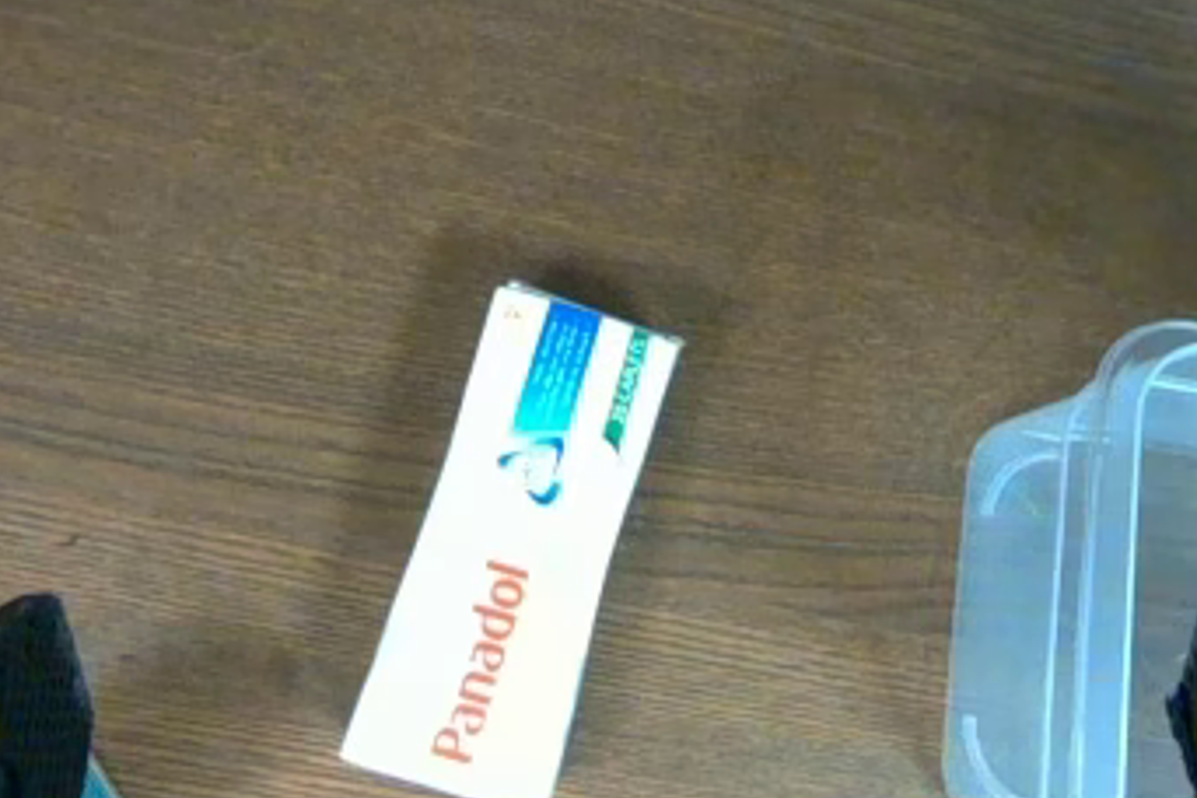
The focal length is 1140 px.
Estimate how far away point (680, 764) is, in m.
0.300
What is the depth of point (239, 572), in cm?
29.7
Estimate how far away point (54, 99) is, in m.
0.324
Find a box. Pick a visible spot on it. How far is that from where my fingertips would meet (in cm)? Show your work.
Where the fingertips would meet: pixel (633, 653), depth ~ 9.5 cm
Box: pixel (456, 726), depth ~ 27.0 cm
Forward = object depth - fingertip depth = 27.0 - 9.5 = 17.5 cm
Right of the fingertips ~ -4.4 cm
Down from the fingertips ~ 7.9 cm
Straight-line distance = sqrt(forward**2 + right**2 + down**2) = sqrt(17.5**2 + (-4.4)**2 + 7.9**2) = 19.7 cm
